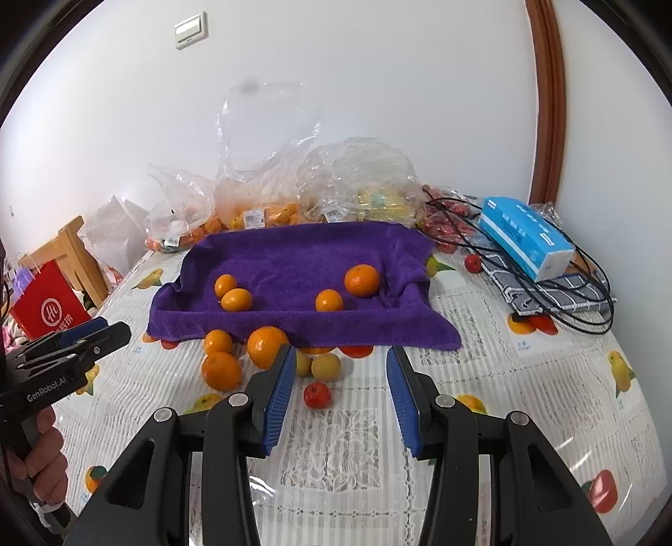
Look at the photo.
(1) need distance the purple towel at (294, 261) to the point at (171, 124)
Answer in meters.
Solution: 0.508 m
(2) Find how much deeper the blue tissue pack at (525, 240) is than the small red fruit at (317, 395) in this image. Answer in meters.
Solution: 0.086 m
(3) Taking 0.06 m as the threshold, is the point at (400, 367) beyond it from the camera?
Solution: Yes
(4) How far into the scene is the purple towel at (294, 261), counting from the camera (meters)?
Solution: 0.392 m
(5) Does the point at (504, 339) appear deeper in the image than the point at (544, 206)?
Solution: No
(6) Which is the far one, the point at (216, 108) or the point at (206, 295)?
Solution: The point at (216, 108)
